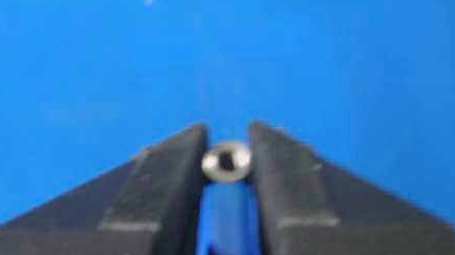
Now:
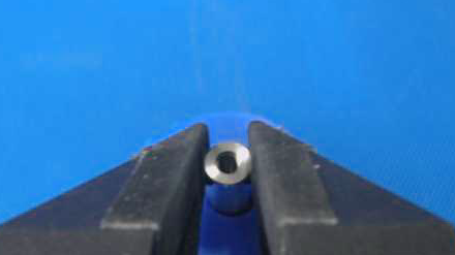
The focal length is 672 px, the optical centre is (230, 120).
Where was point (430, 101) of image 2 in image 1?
[415, 164]
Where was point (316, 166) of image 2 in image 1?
on the gripper
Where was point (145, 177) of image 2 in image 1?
on the gripper
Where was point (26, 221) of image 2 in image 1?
on the gripper
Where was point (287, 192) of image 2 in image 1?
on the gripper
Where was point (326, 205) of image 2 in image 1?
on the gripper
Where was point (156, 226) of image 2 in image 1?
on the gripper
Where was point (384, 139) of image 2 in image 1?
hidden
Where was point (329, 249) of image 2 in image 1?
on the gripper
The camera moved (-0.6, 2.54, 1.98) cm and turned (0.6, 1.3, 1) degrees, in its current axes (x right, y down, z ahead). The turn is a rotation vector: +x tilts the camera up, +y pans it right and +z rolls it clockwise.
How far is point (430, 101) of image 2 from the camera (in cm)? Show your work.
Same point in image 1: (415, 164)
Lens distortion: small
Without the rotation = (415, 164) rotated by (-0.6, -1.3, -1) degrees = (400, 168)
Disparity in y = 168 - 101 = 67 px
Pixels from centre = 168 - 120 = 48 px
Depth = (focal length * move down - pixels from centre * move ahead) / disparity = (672 * 2.54 - 48 * 1.98) / 67 = (1706.88 - 95.04) / 67 = 1611.84 / 67 = 24.1 cm
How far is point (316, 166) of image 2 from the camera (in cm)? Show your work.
Same point in image 1: it moves with the camera, so can't triangulate
Depth ≈ 11.9 cm
